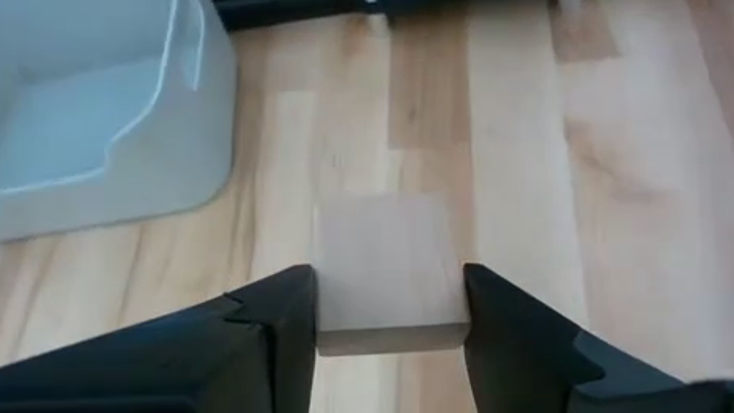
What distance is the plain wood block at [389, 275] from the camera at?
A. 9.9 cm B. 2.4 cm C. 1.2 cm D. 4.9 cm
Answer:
A.
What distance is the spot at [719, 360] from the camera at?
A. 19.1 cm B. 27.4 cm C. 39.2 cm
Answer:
A.
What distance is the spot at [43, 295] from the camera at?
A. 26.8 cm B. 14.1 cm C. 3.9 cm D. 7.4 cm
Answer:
A.
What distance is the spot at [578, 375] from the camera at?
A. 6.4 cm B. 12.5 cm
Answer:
A.
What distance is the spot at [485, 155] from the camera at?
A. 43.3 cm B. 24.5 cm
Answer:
B.
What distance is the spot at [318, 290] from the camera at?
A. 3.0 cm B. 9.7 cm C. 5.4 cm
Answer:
B.
